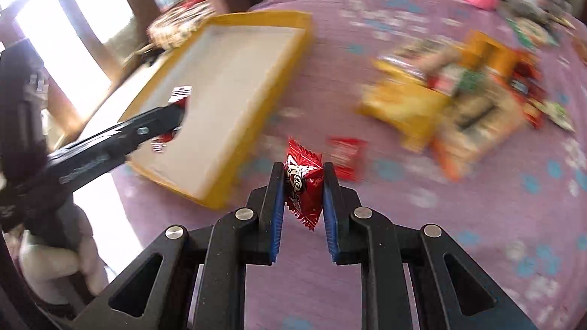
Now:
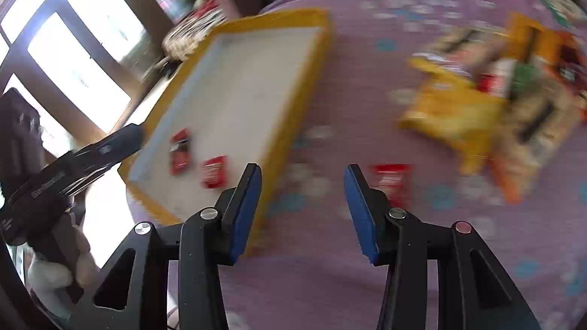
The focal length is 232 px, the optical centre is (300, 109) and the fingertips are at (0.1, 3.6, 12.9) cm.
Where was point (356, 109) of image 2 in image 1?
[323, 96]
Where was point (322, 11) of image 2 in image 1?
[306, 15]
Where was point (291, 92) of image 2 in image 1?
[269, 80]
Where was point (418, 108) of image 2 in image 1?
[375, 98]
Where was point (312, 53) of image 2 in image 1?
[291, 50]
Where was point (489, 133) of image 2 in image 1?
[432, 120]
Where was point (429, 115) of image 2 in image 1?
[382, 103]
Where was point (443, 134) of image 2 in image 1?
[391, 116]
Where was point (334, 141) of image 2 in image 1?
[302, 119]
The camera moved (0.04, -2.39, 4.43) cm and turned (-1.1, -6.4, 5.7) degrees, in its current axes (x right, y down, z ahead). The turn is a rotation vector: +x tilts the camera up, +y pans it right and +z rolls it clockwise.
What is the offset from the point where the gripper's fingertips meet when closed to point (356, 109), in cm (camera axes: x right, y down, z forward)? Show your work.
Match in image 1: (323, 96)
Lens distortion: small
Corrected for the turn = (323, 96) rotated by (1.1, 6.4, -5.7) degrees = (348, 88)
Disparity in y = 88 - 109 = -21 px
Pixels from centre = 88 - 109 = -21 px
Depth = (focal length * move down - pixels from centre * move ahead) / disparity = (232 * (-2.39) - (-21) * 4.43) / (-21) = (-554.48 - (-93.03)) / (-21) = -461.45 / (-21) = 22.0 cm
Right of the camera = (x - centre x) * depth / focal length = (356 - 300) * 22.0 / 232 = 5.3 cm
Down from the camera = (y - centre y) * depth / focal length = (109 - 109) * 22.0 / 232 = 0.0 cm
Offset = (right, down, depth) - fingertips = (5.3, 0.0, 22.0) - (0.1, 3.6, 12.9) = (5.2, -3.6, 9.1) cm
Between the fingers? no
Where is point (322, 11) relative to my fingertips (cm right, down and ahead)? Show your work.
Match in image 1: (306, 15)
Lens distortion: small
Corrected for the turn = (306, 15) rotated by (1.1, 6.4, -5.7) degrees = (322, 8)
Disparity in y = 8 - 11 = -3 px, too small to triangulate
Estimated depth: about 28.8 cm
Right of the camera: about 2.9 cm
Down from the camera: about -13.1 cm
Offset = (right, down, depth) - fingertips = (2.9, -13.1, 28.8) - (0.1, 3.6, 12.9) = (2.8, -16.7, 15.9) cm
Between the fingers? no
